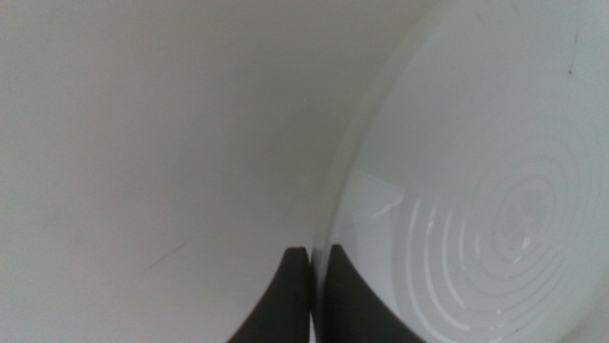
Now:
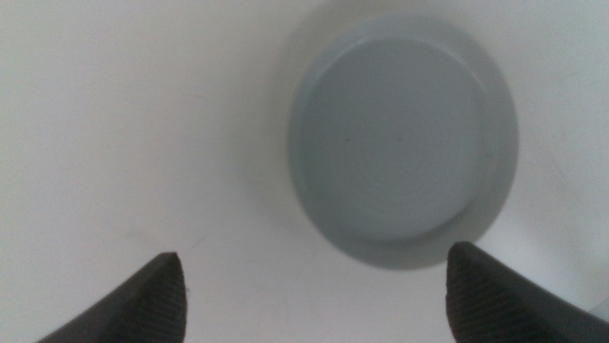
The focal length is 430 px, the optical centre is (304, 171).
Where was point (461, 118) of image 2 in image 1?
out of view
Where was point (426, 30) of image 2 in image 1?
out of view
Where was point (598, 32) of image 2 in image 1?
out of view
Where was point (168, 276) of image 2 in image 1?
on the gripper
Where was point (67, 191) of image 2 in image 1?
out of view
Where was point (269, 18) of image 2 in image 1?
out of view
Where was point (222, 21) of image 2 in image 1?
out of view
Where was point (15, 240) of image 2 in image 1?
out of view
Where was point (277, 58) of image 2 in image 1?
out of view
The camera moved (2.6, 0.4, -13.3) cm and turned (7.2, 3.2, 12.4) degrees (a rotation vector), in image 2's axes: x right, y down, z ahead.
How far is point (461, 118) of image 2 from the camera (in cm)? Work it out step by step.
Match in image 1: out of view, so can't triangulate
Depth ≈ 34.8 cm
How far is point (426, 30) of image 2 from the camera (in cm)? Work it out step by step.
Match in image 1: out of view, so can't triangulate
Depth ≈ 33.8 cm
